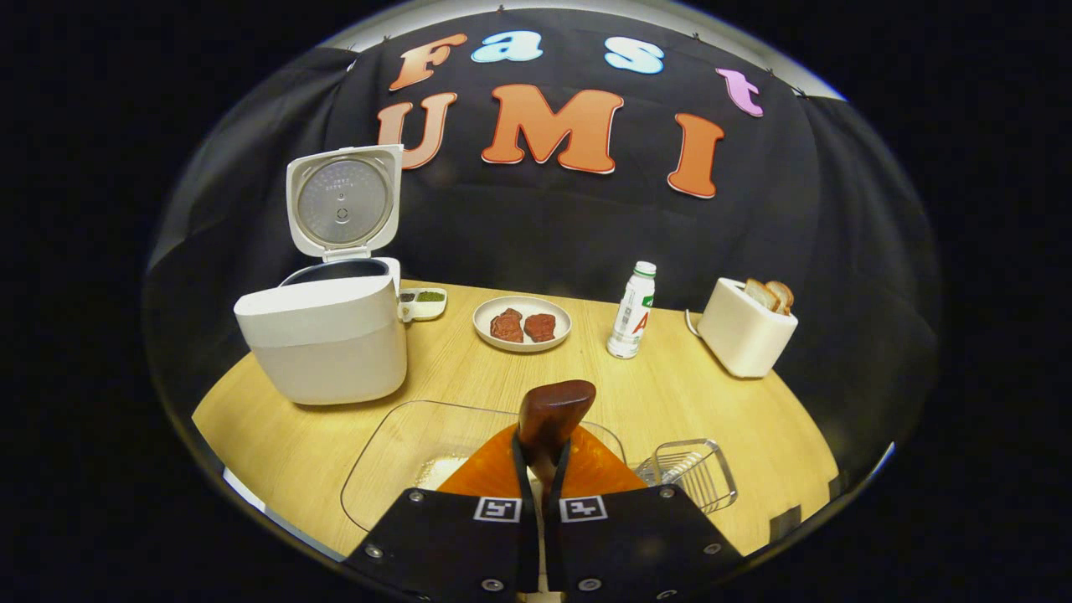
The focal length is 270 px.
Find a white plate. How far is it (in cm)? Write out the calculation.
Location: (530, 306)
Opposite edges: (474, 324), (571, 324)
Apparent size = 571 − 474 = 97 px
Actual size ≈ 20.8 cm
Distance = focal length × actual size / apparent size = 270 × 20.8 / 97 = 57.9 cm
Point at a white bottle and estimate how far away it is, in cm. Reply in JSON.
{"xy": [631, 321], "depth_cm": 45.0}
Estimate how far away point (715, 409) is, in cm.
33.6
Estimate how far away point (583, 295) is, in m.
0.78
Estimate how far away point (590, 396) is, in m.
0.11
